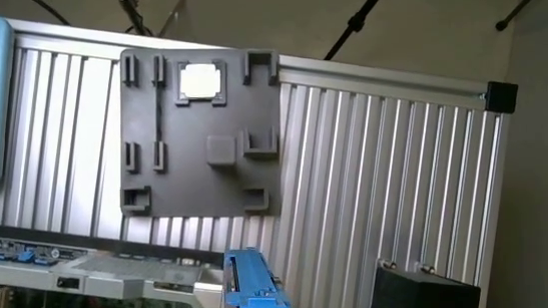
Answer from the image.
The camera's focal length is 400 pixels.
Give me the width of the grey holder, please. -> ~7.9 inches
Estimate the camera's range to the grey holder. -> ~20.2 inches
